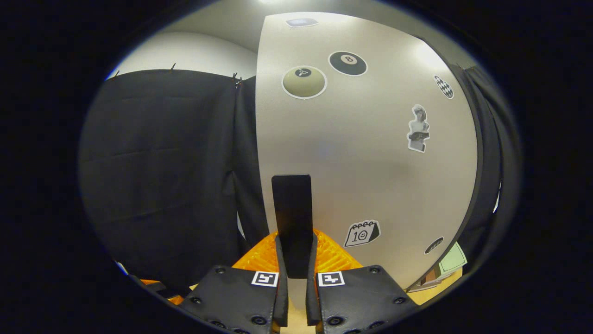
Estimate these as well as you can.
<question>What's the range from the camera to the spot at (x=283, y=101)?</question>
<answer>133 mm</answer>
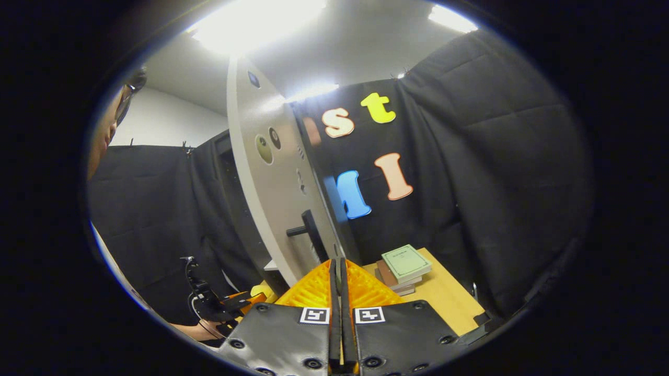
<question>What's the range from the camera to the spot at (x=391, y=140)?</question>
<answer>935 mm</answer>
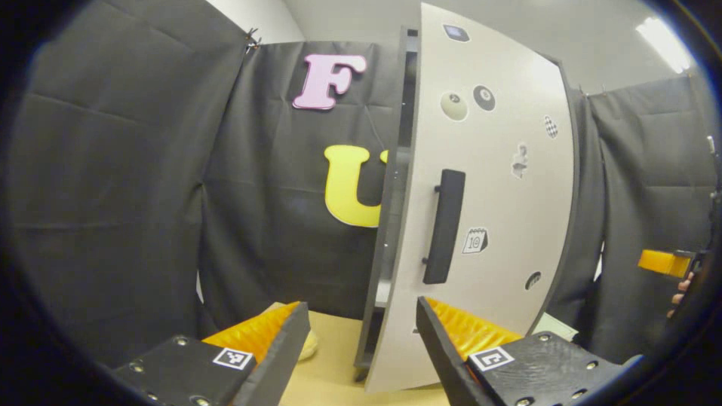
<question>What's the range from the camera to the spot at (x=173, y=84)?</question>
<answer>650 mm</answer>
